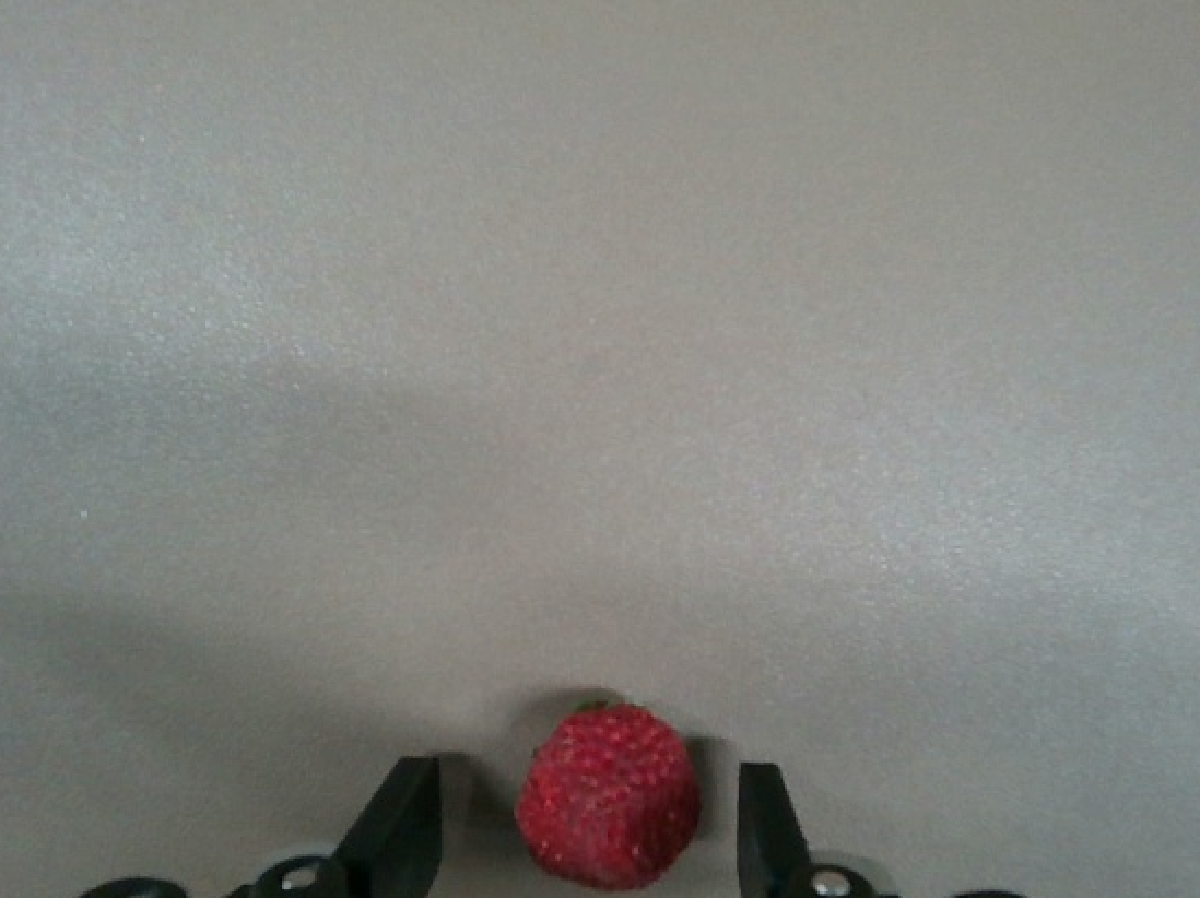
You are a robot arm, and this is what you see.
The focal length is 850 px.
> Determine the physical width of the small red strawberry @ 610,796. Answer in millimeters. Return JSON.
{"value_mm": 31}
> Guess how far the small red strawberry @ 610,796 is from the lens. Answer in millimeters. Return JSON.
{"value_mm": 138}
